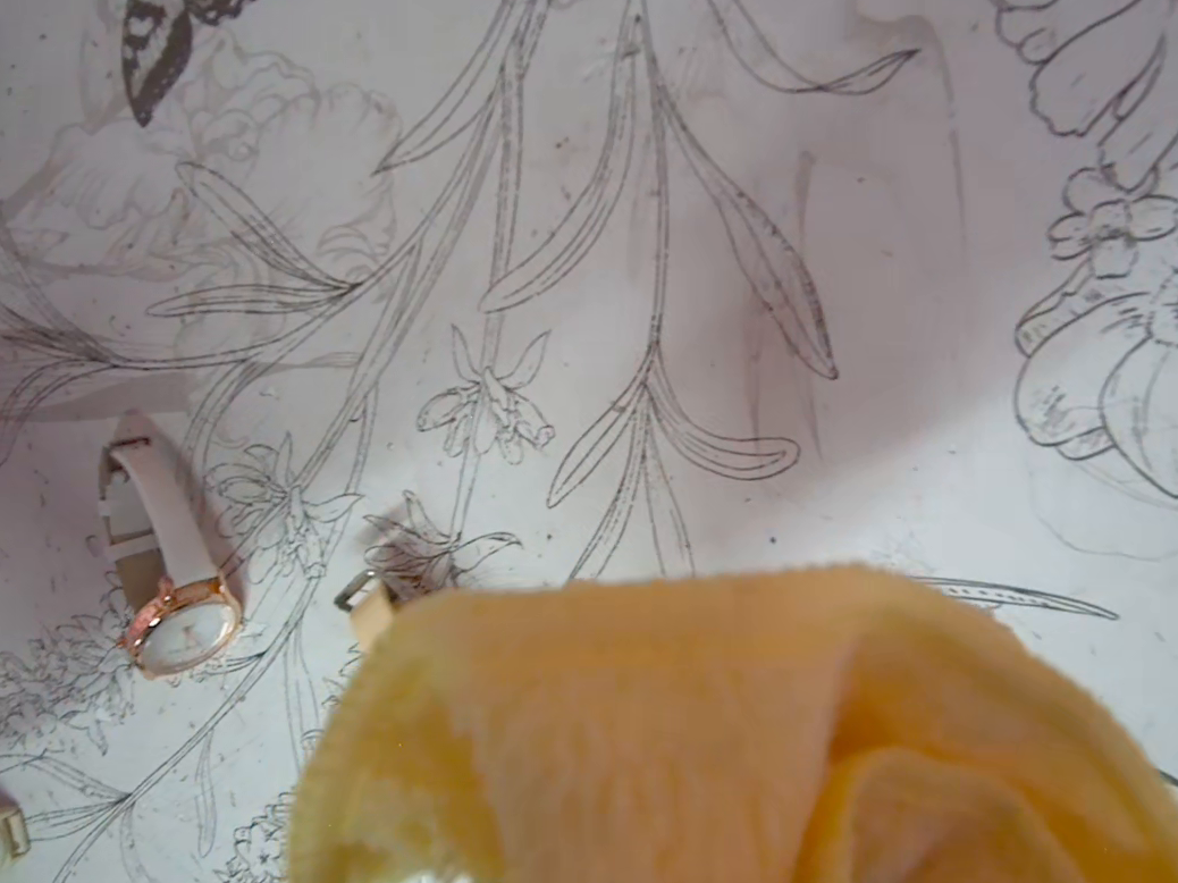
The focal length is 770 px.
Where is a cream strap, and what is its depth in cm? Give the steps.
Location: (139, 456)
Edges: (130, 440), (199, 582)
Size in pixels = √((199 − 130)² + (582 − 440)²) = 158 px
True size ≈ 4.5 cm
Distance = focal length × true size ÷ size in pixels = 770 × 4.5 ÷ 158 = 21.9 cm
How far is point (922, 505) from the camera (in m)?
0.19
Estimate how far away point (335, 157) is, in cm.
21.1
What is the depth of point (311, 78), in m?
0.21
